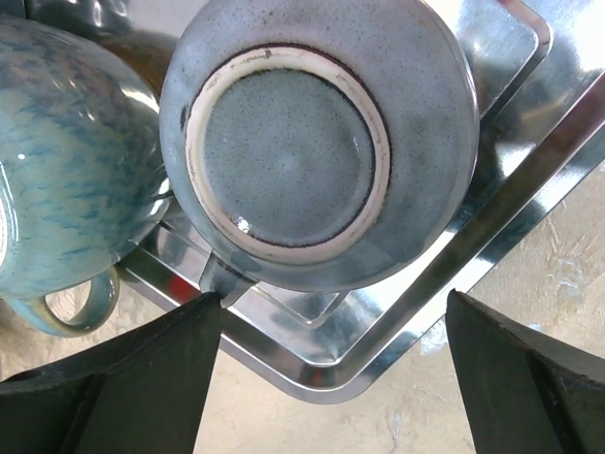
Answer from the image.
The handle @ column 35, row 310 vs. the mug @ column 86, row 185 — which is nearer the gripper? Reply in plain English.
The mug is the nearer one.
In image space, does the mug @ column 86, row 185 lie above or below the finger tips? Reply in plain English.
In the image, the mug @ column 86, row 185 is above the finger tips.
